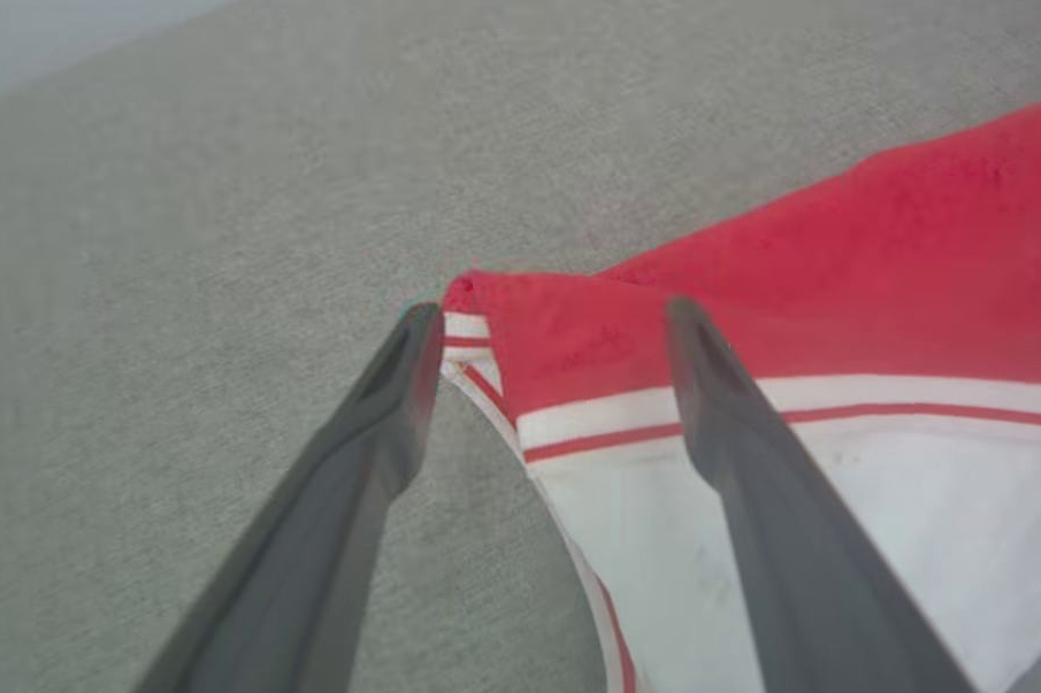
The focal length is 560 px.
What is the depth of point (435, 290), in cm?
21.5
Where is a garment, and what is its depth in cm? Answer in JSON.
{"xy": [1015, 308], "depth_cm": 19.7}
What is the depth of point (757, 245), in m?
0.212
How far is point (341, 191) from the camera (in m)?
0.241
